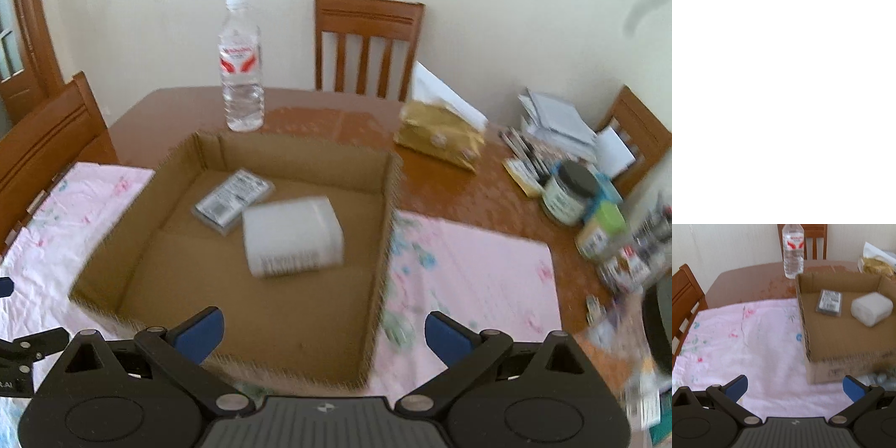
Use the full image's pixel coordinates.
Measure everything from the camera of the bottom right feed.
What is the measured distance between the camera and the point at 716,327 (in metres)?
0.342

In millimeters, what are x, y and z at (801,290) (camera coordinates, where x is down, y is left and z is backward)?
(-116, -43, -366)

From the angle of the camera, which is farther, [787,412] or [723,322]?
[723,322]

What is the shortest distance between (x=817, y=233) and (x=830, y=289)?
892 mm

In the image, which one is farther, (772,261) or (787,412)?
(772,261)

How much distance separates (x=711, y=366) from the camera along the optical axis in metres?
0.269

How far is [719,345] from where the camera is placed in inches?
11.92

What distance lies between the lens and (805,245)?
1026 mm

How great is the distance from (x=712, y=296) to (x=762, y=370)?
0.357 m

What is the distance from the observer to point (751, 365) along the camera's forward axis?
0.859 ft

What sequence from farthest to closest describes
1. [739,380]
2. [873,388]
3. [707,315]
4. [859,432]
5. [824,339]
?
[707,315] > [824,339] > [739,380] > [873,388] > [859,432]

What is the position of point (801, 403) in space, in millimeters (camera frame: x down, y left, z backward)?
(103, -26, -210)

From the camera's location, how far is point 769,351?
0.919 ft

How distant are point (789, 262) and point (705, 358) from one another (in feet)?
1.188

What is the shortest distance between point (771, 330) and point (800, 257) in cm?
26.6

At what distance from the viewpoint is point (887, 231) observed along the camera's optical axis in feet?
2.807

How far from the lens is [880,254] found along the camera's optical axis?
37.4 centimetres
